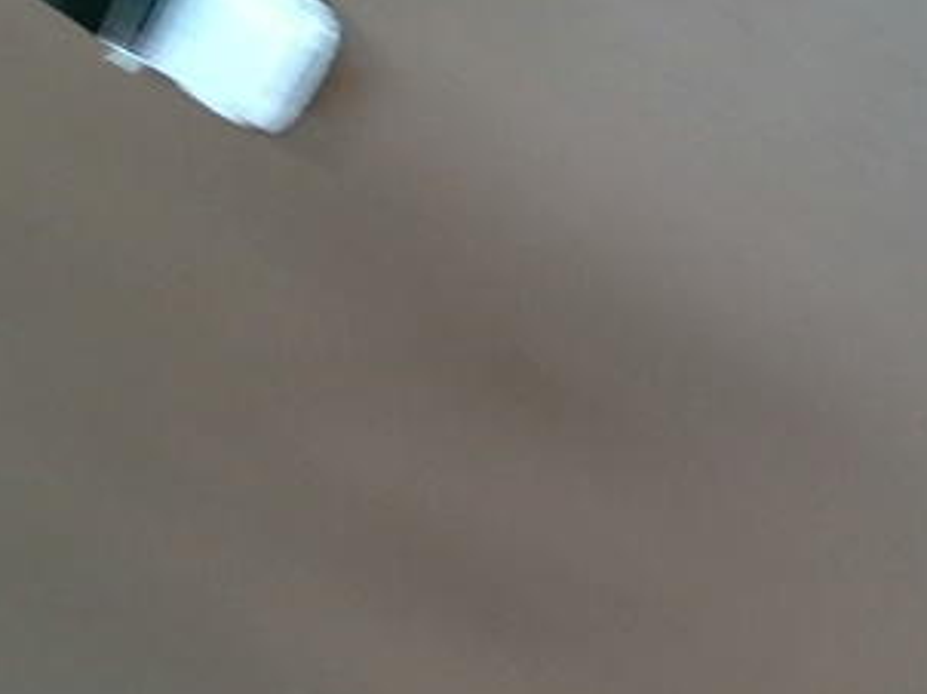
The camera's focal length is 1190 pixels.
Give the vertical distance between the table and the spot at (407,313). roughly 0.000 meters
